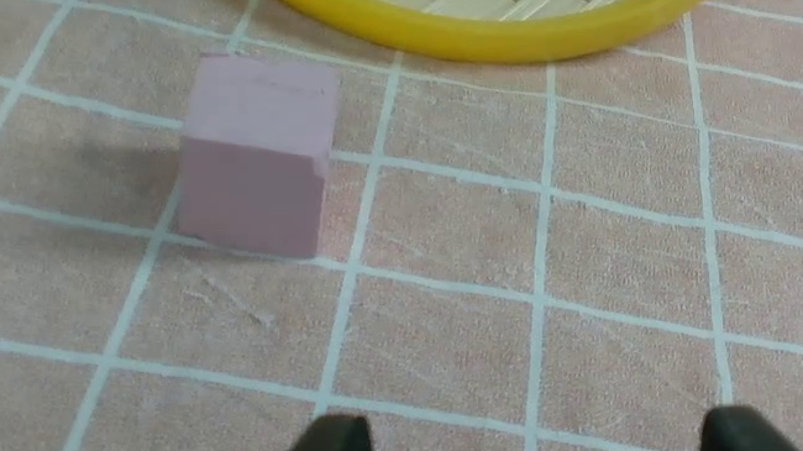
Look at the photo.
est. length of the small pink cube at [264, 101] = 4.8 cm.
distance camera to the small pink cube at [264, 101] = 27.2 cm.
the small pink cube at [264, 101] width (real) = 3.4 cm.
